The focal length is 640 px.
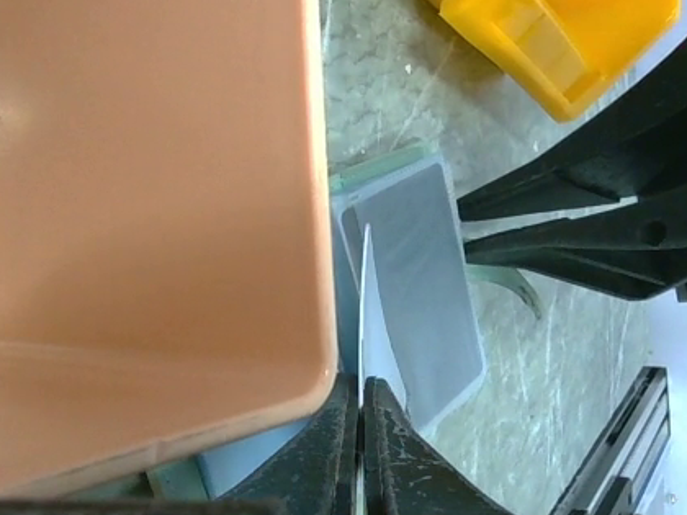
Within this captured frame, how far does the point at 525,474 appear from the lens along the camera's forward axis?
1.100 ft

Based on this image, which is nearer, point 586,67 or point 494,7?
point 494,7

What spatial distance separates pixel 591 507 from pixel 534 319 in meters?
0.17

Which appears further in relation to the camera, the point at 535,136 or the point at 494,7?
the point at 535,136

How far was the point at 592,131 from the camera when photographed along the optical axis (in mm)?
227

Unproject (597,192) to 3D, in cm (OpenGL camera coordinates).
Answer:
(10.1, 2.6, -25.3)

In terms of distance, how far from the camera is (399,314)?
0.21m

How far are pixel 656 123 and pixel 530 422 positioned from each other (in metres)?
0.19

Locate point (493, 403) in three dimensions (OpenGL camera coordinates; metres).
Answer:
(0.073, -0.071, -0.305)

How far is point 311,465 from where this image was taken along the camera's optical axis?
0.308 feet

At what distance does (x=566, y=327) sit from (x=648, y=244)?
20.1 centimetres

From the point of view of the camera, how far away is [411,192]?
0.707 ft

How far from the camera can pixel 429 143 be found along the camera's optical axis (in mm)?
263

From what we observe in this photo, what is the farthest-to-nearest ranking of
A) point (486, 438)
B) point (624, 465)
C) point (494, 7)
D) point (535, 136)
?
point (624, 465) → point (535, 136) → point (486, 438) → point (494, 7)

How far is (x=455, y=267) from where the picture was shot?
235 millimetres

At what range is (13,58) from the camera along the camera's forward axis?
12.7 cm

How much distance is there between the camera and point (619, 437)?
489mm

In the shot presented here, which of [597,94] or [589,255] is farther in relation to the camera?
[597,94]

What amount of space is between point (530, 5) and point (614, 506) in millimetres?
360

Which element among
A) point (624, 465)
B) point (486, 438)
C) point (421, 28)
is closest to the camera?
point (421, 28)

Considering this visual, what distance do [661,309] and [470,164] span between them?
43.3 centimetres

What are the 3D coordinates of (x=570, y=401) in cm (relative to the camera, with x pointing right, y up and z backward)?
(14.4, -9.2, -39.5)
